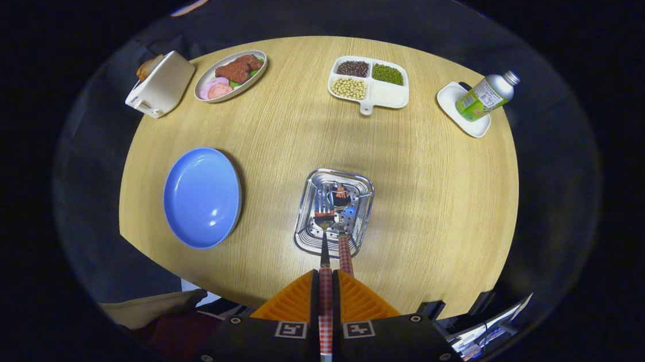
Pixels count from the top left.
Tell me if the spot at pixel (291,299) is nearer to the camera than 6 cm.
no
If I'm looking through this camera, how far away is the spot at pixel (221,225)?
Roughly 28.3 cm.
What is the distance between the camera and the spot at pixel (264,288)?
Its depth is about 26.1 cm.
